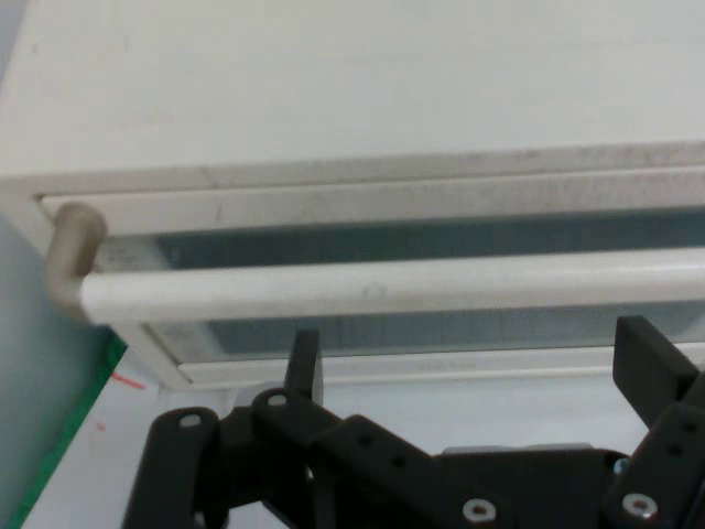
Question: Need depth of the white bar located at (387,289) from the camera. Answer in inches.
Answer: 11.7 inches or so.

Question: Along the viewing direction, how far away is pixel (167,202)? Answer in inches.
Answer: Estimated at 11.8 inches.

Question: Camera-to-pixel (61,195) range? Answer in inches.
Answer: About 11.8 inches.

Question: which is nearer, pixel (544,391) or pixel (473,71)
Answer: Pixel (473,71) is closer.

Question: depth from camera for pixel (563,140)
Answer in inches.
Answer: That's 10.9 inches.

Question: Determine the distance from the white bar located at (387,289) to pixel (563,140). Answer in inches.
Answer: approx 3.8 inches

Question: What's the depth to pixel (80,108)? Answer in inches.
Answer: 11.9 inches.

